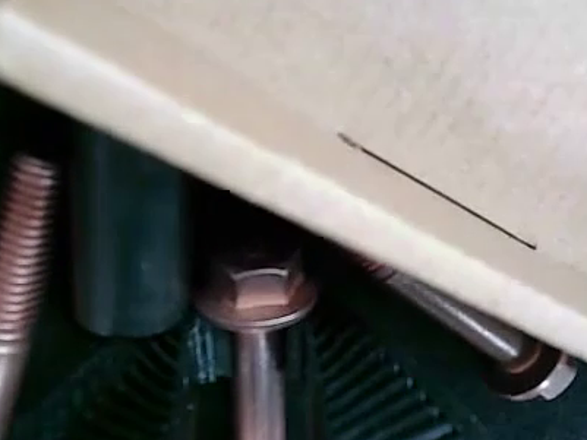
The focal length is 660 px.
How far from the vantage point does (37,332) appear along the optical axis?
0.366 ft

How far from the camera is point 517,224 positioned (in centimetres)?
12.2

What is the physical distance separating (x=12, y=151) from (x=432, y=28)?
0.221 feet

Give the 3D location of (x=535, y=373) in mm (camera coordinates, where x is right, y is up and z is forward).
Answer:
(45, -29, 125)

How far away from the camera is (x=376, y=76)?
0.106 m

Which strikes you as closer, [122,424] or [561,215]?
[122,424]

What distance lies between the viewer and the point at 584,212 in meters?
0.125

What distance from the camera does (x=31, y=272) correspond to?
103 mm

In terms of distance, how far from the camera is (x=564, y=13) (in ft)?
0.356

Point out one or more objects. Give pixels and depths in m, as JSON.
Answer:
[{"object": "copper bolt", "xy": [253, 293], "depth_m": 0.101}, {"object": "box", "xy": [441, 25], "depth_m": 0.105}, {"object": "black sleeve", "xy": [129, 243], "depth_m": 0.095}]

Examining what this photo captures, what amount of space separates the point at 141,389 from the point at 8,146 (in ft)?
0.135

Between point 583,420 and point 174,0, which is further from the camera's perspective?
point 583,420

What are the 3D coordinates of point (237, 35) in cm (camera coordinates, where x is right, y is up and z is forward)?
(-0.8, 2.8, 9.9)

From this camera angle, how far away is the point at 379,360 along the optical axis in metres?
0.095

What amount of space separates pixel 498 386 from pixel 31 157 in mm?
93

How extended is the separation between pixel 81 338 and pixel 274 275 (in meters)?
0.037

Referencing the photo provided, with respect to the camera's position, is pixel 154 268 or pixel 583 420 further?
pixel 583 420

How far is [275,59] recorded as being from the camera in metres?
0.101
